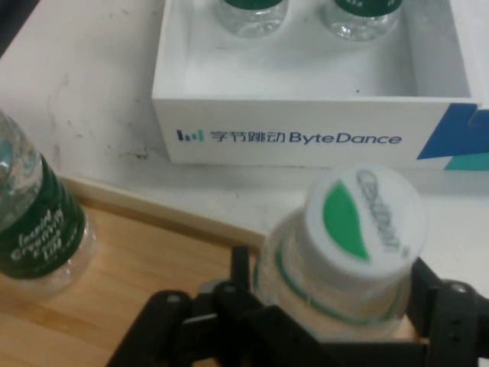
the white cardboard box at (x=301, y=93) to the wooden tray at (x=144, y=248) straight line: 17 centimeters
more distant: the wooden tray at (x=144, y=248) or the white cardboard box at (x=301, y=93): The white cardboard box
